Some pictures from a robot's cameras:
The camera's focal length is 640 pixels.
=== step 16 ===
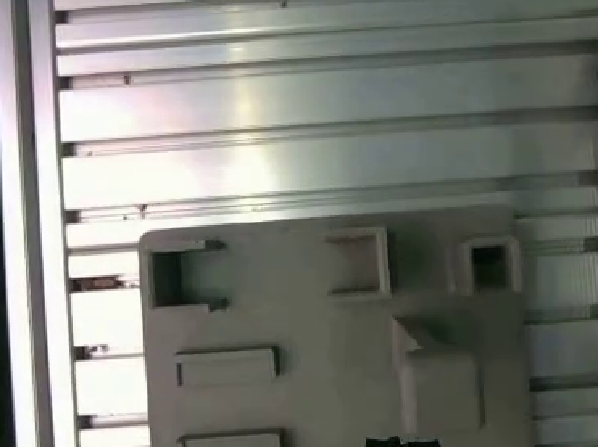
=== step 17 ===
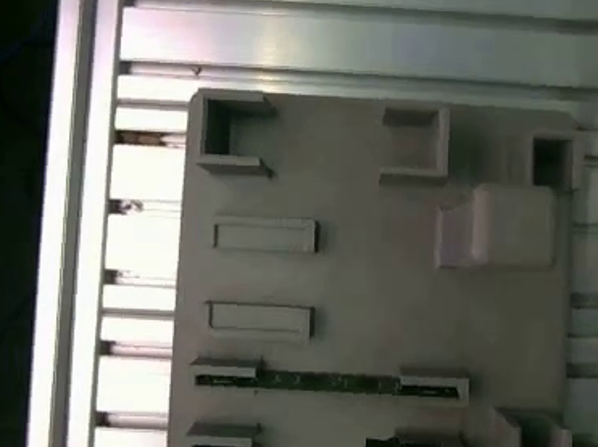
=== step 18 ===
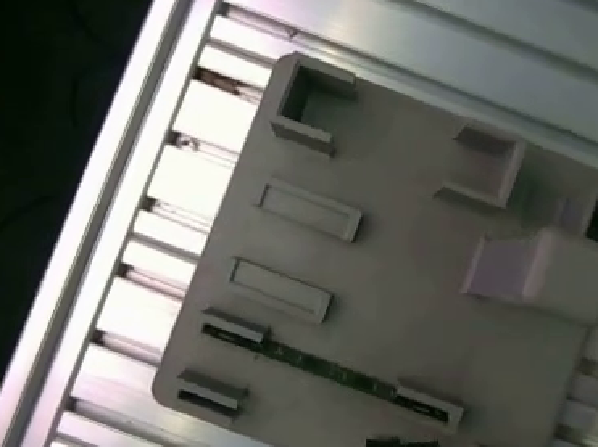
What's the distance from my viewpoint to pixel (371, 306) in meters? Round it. ~0.35 m
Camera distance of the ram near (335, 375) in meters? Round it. ~0.35 m
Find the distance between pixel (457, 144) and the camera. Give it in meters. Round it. ~0.35 m
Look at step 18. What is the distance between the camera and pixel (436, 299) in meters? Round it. ~0.35 m
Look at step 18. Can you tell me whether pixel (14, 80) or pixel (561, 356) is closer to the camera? Pixel (561, 356)
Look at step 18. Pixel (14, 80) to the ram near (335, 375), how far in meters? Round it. ~1.09 m
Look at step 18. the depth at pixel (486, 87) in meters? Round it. ~0.36 m
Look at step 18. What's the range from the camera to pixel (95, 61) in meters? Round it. ~1.21 m
